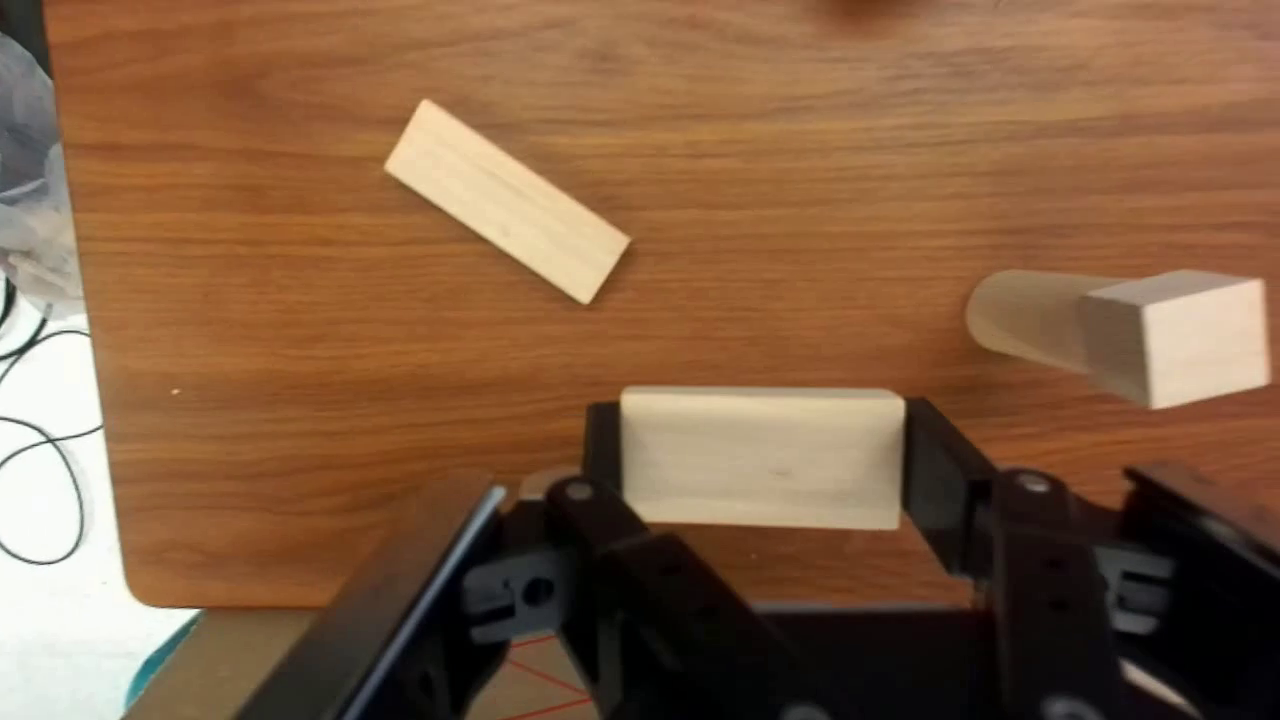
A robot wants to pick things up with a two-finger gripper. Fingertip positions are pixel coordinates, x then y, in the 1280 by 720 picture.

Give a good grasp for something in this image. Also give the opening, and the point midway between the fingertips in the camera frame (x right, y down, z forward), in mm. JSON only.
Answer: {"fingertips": [[480, 260], [551, 146]], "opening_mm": 52, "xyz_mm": [-48, -61, 282]}

